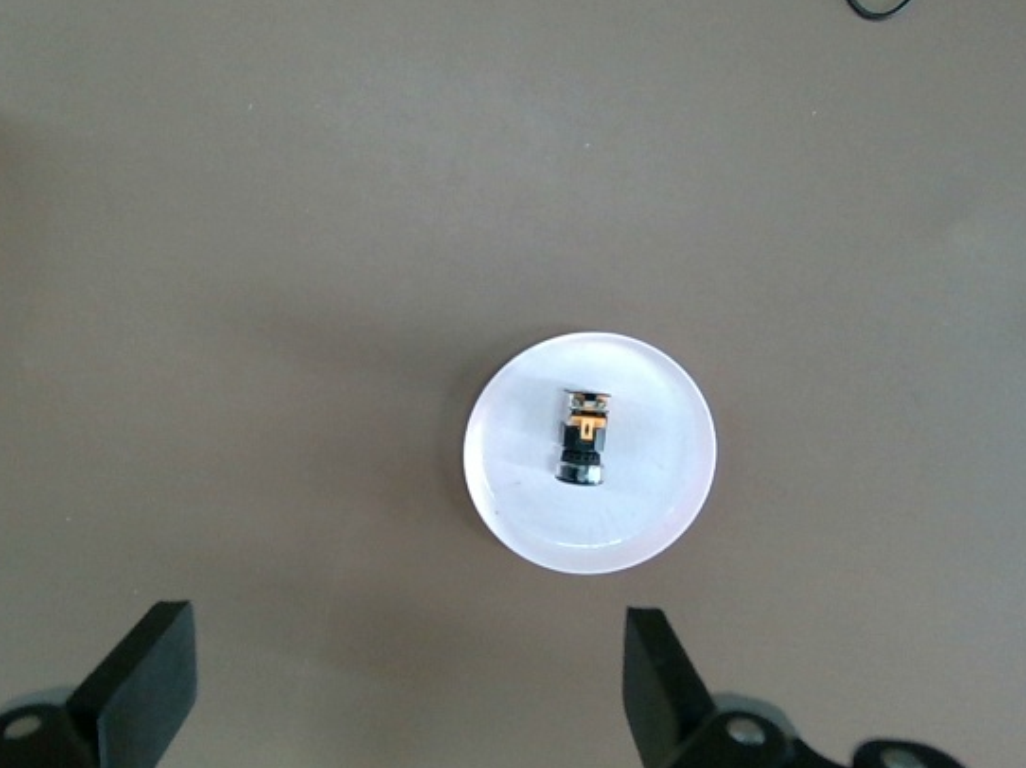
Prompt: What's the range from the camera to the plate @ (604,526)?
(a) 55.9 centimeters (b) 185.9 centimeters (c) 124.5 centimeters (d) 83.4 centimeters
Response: (a)

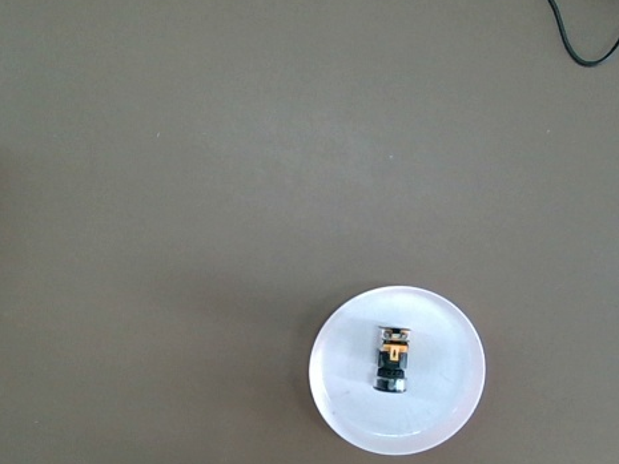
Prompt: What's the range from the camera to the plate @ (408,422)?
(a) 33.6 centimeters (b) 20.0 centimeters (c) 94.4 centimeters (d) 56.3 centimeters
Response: (d)

